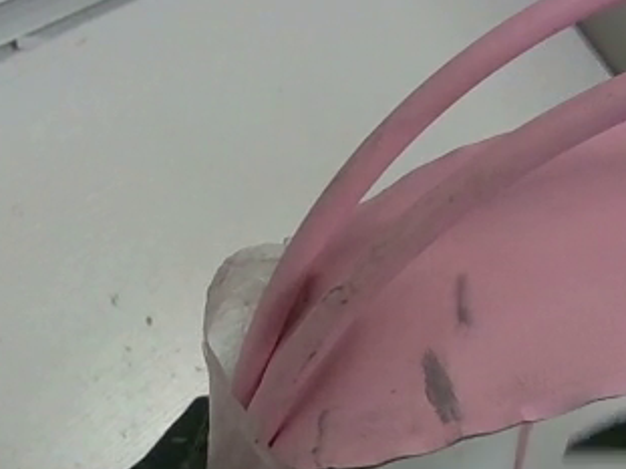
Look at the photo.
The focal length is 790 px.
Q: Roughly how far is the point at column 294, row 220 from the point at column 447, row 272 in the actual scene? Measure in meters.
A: Taking depth into account, the point at column 294, row 220 and the point at column 447, row 272 are 0.49 m apart.
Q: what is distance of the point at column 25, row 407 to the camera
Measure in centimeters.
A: The distance between the lens and the point at column 25, row 407 is 48 cm.
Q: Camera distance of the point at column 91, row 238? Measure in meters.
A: From where the picture was taken, the point at column 91, row 238 is about 0.53 m away.
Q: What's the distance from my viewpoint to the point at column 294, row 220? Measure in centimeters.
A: Looking through the camera, the point at column 294, row 220 is about 60 cm away.
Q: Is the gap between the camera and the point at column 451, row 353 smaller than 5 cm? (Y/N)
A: N
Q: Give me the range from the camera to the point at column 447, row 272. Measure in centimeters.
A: The camera sees the point at column 447, row 272 at a depth of 11 cm.
